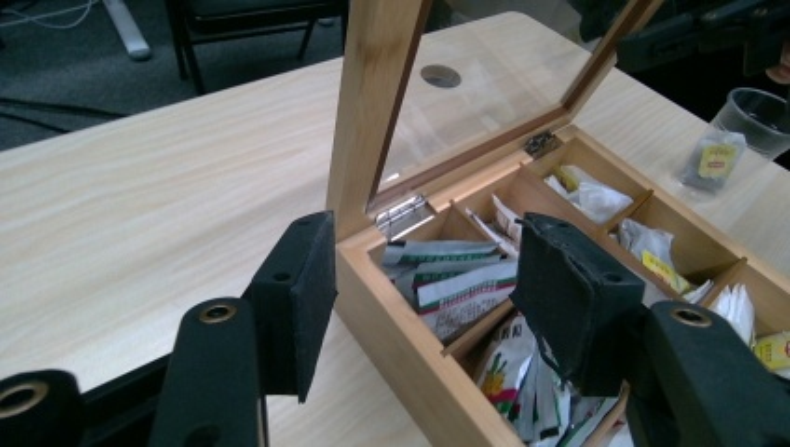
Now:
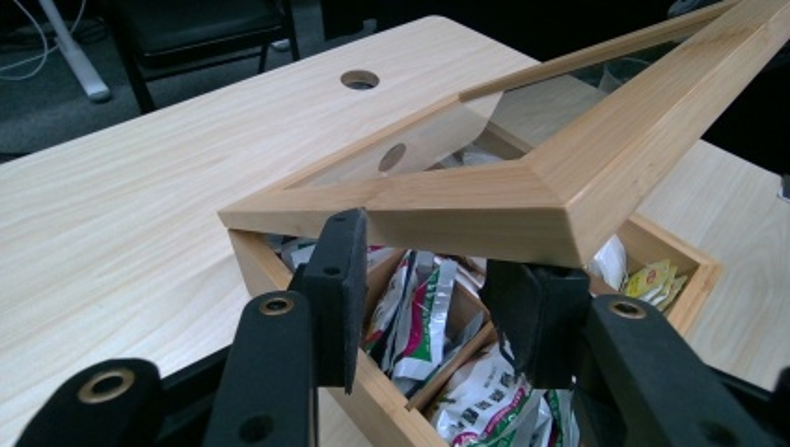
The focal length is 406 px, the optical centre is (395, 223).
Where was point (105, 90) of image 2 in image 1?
[145, 48]
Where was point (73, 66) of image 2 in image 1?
[115, 19]
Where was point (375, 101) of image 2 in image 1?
[457, 102]
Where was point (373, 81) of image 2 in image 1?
[454, 79]
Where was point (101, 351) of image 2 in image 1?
hidden
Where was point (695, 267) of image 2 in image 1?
out of view
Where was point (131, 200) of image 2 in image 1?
[206, 187]
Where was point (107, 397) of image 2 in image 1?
on the gripper
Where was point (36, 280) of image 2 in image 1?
[111, 268]
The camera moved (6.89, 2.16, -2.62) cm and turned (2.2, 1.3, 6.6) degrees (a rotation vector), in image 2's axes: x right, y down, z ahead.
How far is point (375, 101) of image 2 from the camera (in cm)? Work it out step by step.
In image 1: (457, 102)
Lens distortion: small
With the camera's turn undone = (457, 102) rotated by (-2.2, -1.3, -6.6) degrees = (434, 113)
Disparity in x = 434 − 375 = 59 px
Pixels from centre = 434 − 395 = 39 px
Depth = (focal length × move right − pixels from centre × move ahead) ÷ disparity = (406 × 6.89 − 39 × (-2.62)) ÷ 59 = (2797.34 − (-102.18)) ÷ 59 = 2899.52 ÷ 59 = 49.1 cm
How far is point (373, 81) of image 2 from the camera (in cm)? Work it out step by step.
In image 1: (454, 79)
Lens distortion: small
With the camera's turn undone = (454, 79) rotated by (-2.2, -1.3, -6.6) degrees = (428, 91)
Disparity in x = 428 − 373 = 55 px
Pixels from centre = 428 − 395 = 33 px
Depth = (focal length × move right − pixels from centre × move ahead) ÷ disparity = (406 × 6.89 − 33 × (-2.62)) ÷ 55 = (2797.34 − (-86.46)) ÷ 55 = 2883.8 ÷ 55 = 52.4 cm
